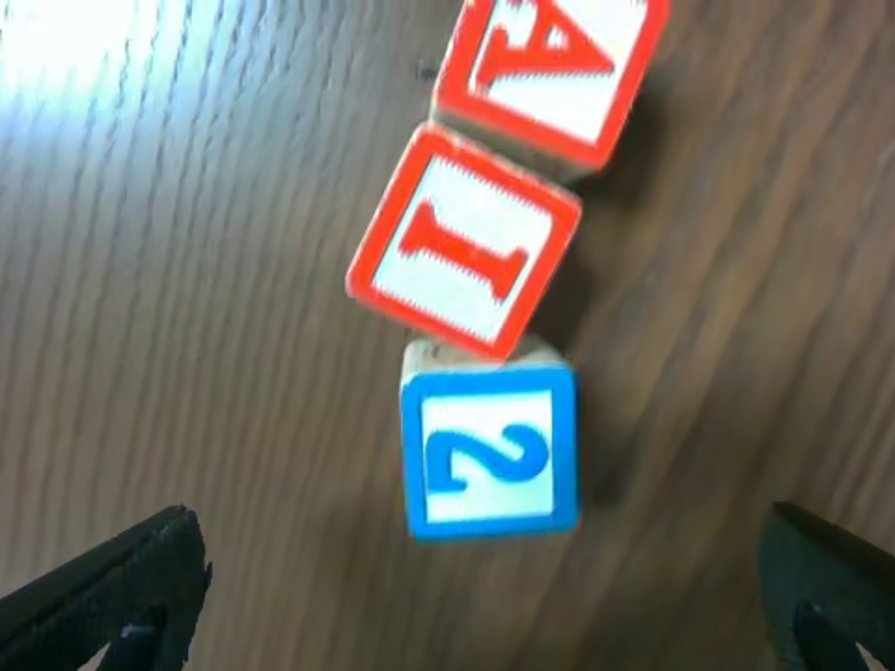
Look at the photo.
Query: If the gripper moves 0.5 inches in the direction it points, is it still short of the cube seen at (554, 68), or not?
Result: yep
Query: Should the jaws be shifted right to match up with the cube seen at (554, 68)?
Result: yep
